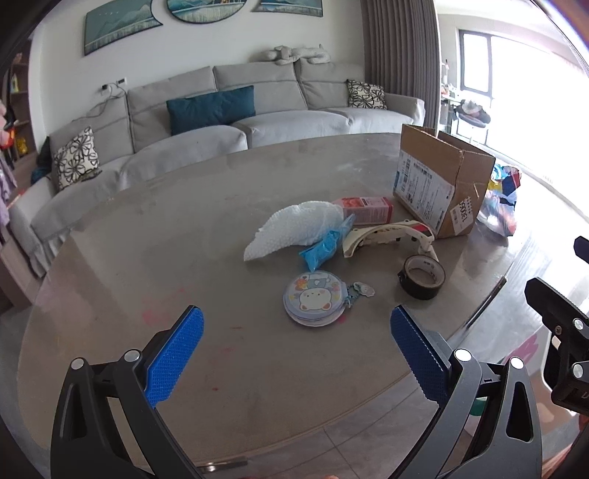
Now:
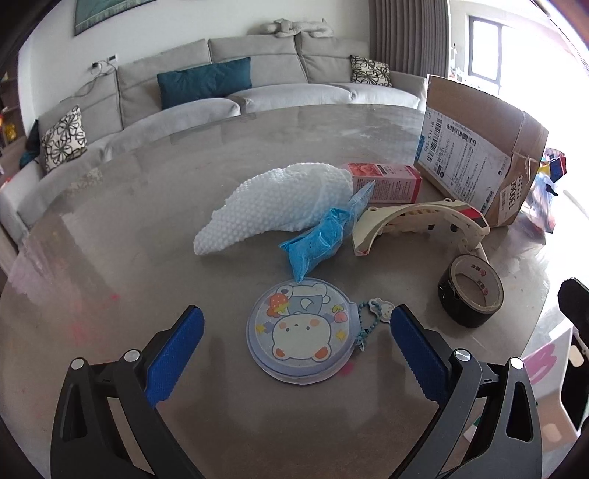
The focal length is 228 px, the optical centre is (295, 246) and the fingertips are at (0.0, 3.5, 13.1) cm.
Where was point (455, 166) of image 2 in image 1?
[419, 194]
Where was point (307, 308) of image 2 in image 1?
[318, 285]
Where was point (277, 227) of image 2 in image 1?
[297, 242]
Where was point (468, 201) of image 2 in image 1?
[427, 219]
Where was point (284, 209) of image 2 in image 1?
[301, 231]
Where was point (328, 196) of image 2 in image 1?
[328, 222]
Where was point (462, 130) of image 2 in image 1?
[423, 168]
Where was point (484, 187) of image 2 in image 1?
[438, 208]
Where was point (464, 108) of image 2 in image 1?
[424, 151]
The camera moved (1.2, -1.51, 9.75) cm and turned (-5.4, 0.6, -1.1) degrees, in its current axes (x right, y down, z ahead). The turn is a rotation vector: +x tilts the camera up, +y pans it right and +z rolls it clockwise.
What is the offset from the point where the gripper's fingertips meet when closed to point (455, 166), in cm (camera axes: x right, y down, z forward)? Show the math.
Match in image 1: (419, 194)
Lens distortion: too large to triangulate
Depth by eye: about 17.9 cm
Right of the camera: about 16.3 cm
Down from the camera: about -8.1 cm
From the fingertips = (right, down, depth) - fingertips = (16.3, -8.1, 17.9) - (0.0, 3.5, 13.1) = (16.3, -11.6, 4.8) cm
Would closing now pinch that exact spot? no
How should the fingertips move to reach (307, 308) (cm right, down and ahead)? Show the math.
Match in image 1: (318, 285)
Lens distortion: small
Without the rotation = (318, 285) rotated by (5.4, -0.6, 1.1) degrees = (315, 264)
Disparity in y = 264 - 308 = -44 px
Pixels from centre = 264 - 246 = 18 px
Depth = (focal length * move down - pixels from centre * move ahead) / disparity = (228 * (-1.51) - 18 * 9.75) / (-44) = (-344.28 - 175.5) / (-44) = -519.78 / (-44) = 11.8 cm
Right of the camera = (x - centre x) * depth / focal length = (307 - 295) * 11.8 / 228 = 0.6 cm
Down from the camera = (y - centre y) * depth / focal length = (308 - 246) * 11.8 / 228 = 3.2 cm
From the fingertips = (right, down, depth) - fingertips = (0.6, 3.2, 11.8) - (0.0, 3.5, 13.1) = (0.6, -0.3, -1.3) cm
Would closing now pinch that exact spot? yes
